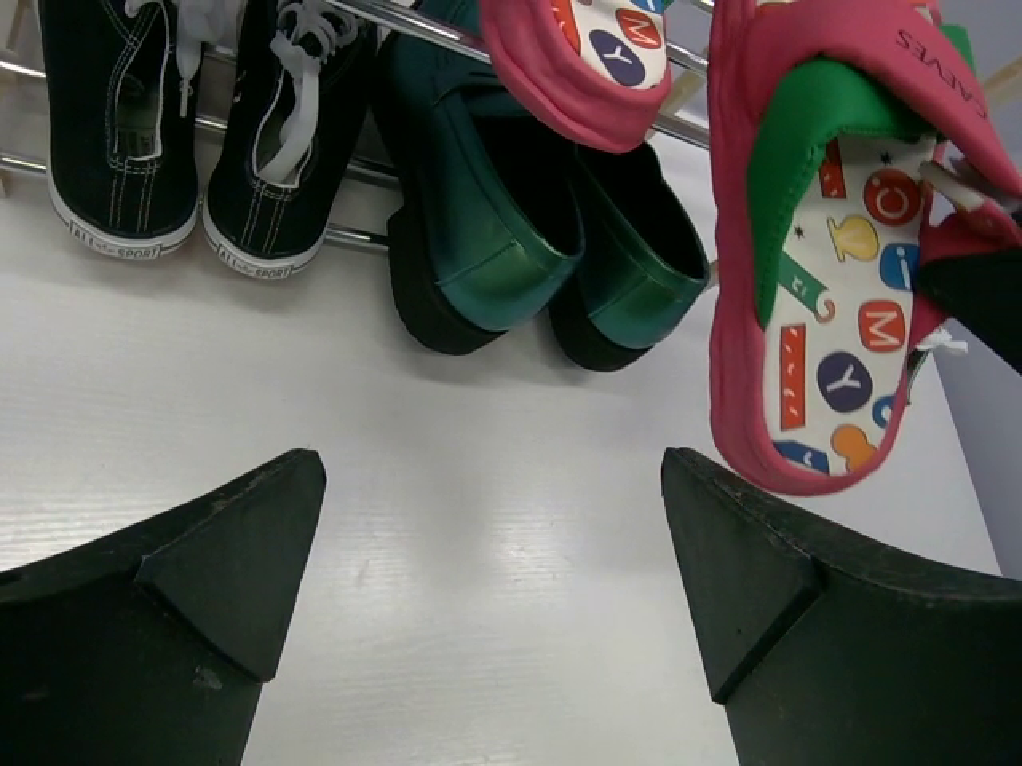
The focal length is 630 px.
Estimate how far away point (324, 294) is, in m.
0.403
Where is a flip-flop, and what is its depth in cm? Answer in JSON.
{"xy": [835, 94], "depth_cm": 22.2}
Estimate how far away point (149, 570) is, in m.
0.082
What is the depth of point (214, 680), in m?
0.098
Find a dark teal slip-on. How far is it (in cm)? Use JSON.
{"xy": [641, 278], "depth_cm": 38.1}
